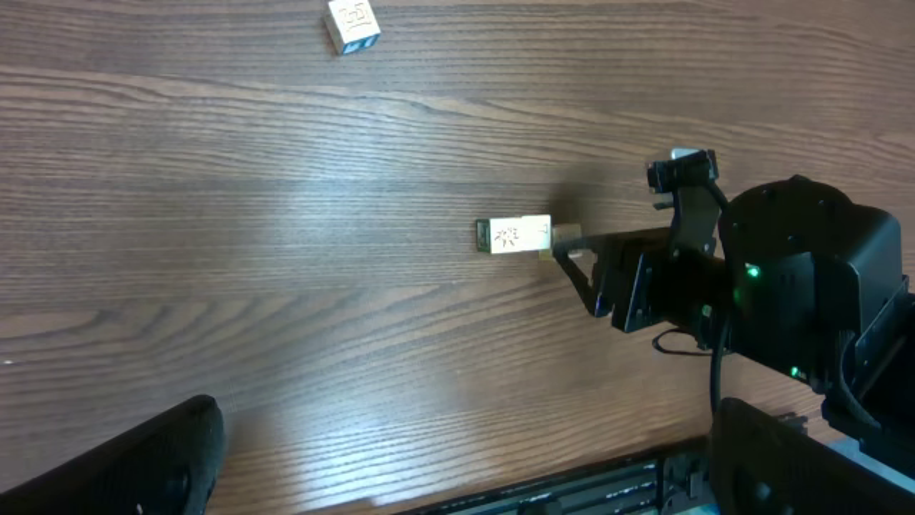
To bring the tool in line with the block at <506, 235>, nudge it right.
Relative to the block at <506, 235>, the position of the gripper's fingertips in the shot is lower.
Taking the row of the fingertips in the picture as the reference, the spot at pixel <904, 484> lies below it.
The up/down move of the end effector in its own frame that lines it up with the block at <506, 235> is 86mm down.
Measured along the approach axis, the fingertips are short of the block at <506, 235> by 297mm.
